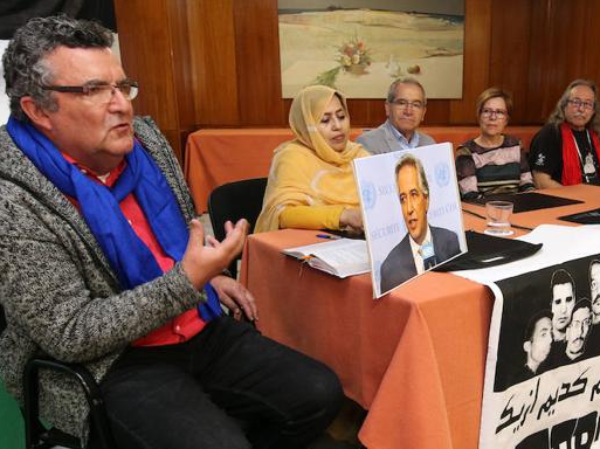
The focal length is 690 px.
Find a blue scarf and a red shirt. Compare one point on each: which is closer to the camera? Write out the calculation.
Blue scarf: at (111, 213), depth ~ 128.8 cm
Red shirt: at (165, 263), depth ~ 142.5 cm
Depths: 128.8 < 142.5
Answer: blue scarf
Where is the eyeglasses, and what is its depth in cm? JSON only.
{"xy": [100, 90], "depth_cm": 126.5}
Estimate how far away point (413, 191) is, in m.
1.34
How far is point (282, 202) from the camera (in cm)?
187.2
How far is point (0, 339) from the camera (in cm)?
128.3
